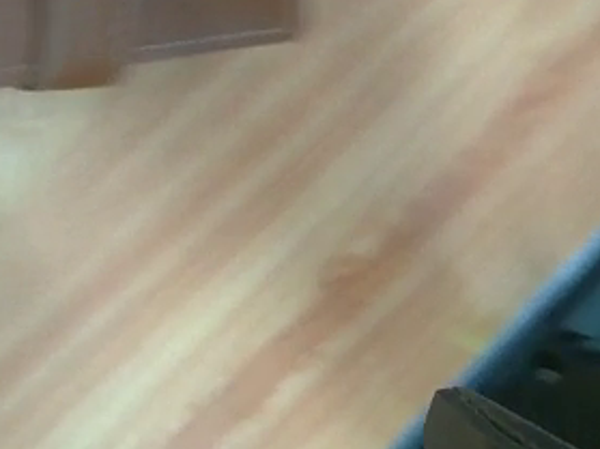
(1) what is distance of the surface at column 407, row 437 to the camera
(in cm) Digits only.
Solution: 33.3
(2) From where this photo was taken, how far away is the surface at column 375, row 183? (in cm) Digits only.
Solution: 29.2
(3) camera to the surface at column 394, row 102 distance pls
(in cm) Digits only.
Solution: 28.9
